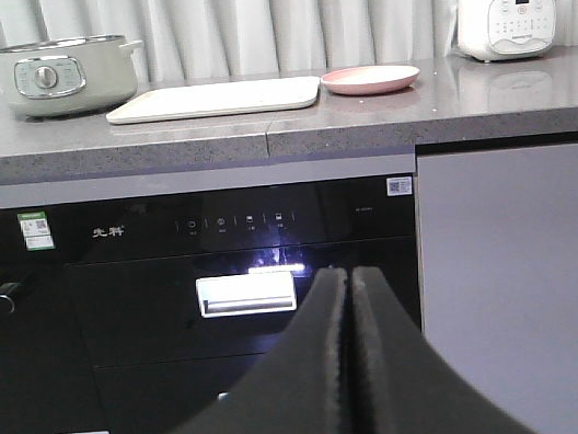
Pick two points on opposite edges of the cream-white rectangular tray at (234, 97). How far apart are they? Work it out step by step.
Real size ~ 38.3 cm
Edges: (116, 108), (317, 90)
Apparent size = sqrt((317 - 116)**2 + (108 - 90)**2) = 202 px
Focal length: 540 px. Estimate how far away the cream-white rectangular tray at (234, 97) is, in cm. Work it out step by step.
Distance from the camera = focal length * real size / apparent size = 540 * 38.3 / 202 = 102.4 cm
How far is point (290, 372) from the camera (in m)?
0.077
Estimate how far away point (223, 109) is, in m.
0.966
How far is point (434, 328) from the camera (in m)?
0.964
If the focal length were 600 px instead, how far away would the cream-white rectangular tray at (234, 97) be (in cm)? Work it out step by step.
Distance from the camera = focal length * real size / apparent size = 600 * 38.3 / 202 = 113.8 cm
